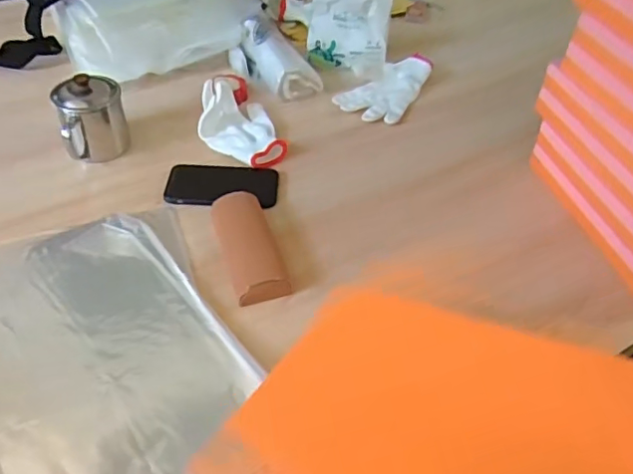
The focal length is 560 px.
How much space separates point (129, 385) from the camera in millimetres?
563

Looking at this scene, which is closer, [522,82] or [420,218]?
[420,218]

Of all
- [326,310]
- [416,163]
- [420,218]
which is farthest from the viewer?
[416,163]

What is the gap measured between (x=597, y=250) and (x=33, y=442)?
0.72 metres

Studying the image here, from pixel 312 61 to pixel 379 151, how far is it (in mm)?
302

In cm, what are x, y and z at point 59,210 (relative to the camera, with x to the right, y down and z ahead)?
(-35.6, -3.7, 77.0)

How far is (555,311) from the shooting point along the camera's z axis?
78.5 centimetres

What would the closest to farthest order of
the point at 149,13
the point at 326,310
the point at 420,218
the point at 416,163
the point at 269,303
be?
the point at 326,310
the point at 269,303
the point at 420,218
the point at 416,163
the point at 149,13

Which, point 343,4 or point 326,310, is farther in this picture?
point 343,4

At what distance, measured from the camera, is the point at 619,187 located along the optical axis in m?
0.74

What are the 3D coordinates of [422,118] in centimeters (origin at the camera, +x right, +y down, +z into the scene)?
(18.3, -20.4, 96.0)

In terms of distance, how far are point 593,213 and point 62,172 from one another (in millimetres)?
773

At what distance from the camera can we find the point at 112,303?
2.088ft

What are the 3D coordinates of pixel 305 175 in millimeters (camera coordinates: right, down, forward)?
(-16, -91, 825)

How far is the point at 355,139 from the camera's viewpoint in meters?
0.91

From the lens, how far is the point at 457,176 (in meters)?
0.85

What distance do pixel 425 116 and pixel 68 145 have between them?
22.66 inches

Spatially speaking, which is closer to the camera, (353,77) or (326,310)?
(326,310)

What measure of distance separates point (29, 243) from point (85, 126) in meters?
0.19

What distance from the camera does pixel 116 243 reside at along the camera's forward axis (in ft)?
2.27

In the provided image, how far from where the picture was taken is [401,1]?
1.35 metres

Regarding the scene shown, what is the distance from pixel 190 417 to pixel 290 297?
0.614ft

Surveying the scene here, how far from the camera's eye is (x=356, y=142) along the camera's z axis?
904 mm
